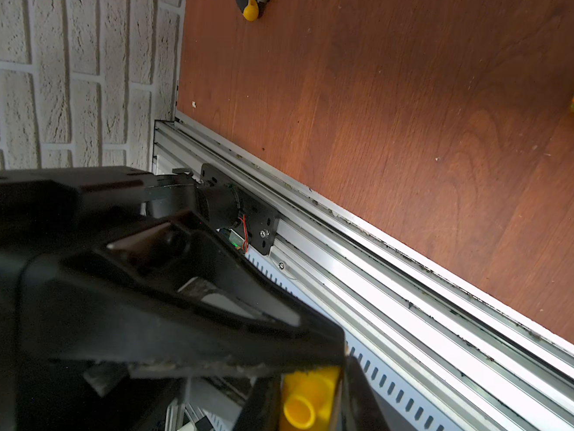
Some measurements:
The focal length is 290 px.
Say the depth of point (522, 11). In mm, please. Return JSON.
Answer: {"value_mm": 203}
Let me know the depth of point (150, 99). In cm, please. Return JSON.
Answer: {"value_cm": 62.6}
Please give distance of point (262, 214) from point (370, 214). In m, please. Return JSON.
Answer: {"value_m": 0.164}
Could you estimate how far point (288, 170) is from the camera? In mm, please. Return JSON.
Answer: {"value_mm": 393}
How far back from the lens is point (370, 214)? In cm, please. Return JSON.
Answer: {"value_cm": 31.5}
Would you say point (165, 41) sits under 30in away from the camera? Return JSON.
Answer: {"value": true}
